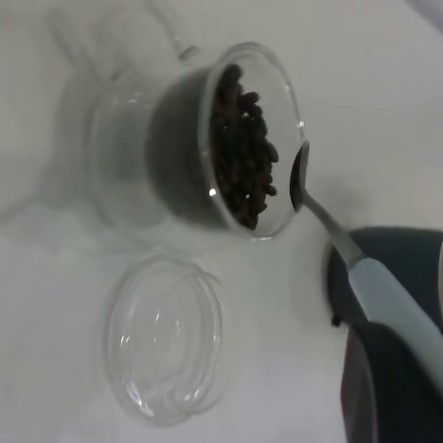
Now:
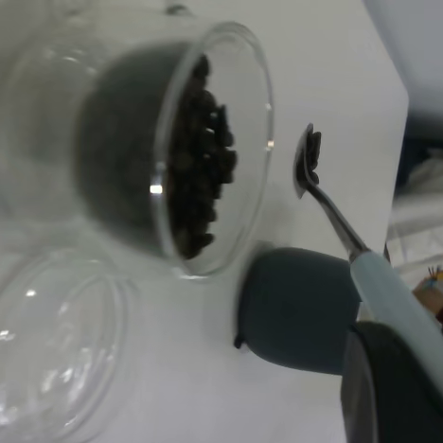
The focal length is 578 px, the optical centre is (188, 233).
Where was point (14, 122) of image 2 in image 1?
[99, 161]
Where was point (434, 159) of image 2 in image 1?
out of view
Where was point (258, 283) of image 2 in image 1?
[341, 262]
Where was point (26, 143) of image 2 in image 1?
[111, 175]
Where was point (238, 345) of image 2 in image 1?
[336, 324]
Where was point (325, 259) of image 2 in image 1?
[400, 228]
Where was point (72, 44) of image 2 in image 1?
[132, 90]
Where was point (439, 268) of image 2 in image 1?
out of view
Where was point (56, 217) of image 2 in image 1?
[145, 230]
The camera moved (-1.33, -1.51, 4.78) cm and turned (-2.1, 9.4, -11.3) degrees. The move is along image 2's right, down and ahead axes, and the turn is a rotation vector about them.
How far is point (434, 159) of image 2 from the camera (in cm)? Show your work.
In image 1: out of view, so can't triangulate
Depth ~ 127.8 cm
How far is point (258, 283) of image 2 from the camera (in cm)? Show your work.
In image 1: (341, 262)
Lens distortion: small
With the camera's turn undone = (341, 262) rotated by (2.1, -9.4, 11.3) degrees = (237, 260)
Shift in y = 260 - 283 = -23 px
Pixels from centre = 260 - 233 = 27 px
Depth = (focal length * move down - pixels from centre * move ahead) / shift = (578 * (-1.51) - 27 * 4.78) / (-23) = (-872.78 - 129.06) / (-23) = -1001.84 / (-23) = 43.6 cm
